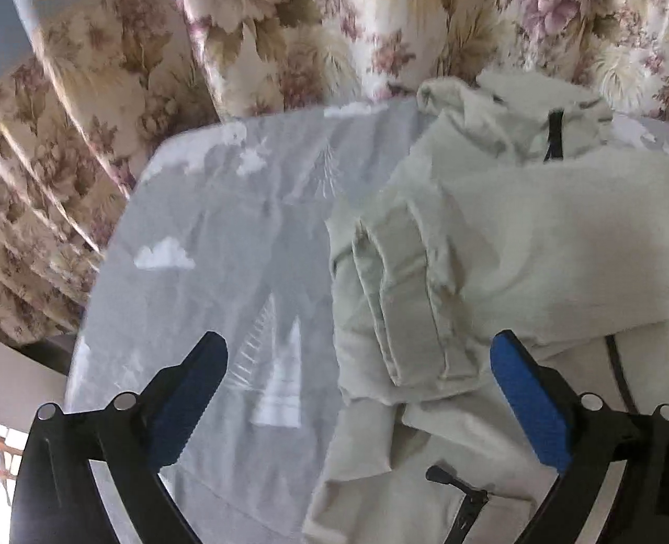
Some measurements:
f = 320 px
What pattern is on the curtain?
It has a floral pattern with flowers and leaves.
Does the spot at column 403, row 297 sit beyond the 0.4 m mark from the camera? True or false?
false
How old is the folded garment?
Can't tell from the photo.
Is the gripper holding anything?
No, its jaws are open and nothing is held between them.
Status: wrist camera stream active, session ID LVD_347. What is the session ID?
LVD_347
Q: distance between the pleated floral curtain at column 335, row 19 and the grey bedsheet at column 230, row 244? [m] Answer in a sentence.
In the real scene, the pleated floral curtain at column 335, row 19 and the grey bedsheet at column 230, row 244 are separated by 0.312 m, point to point.
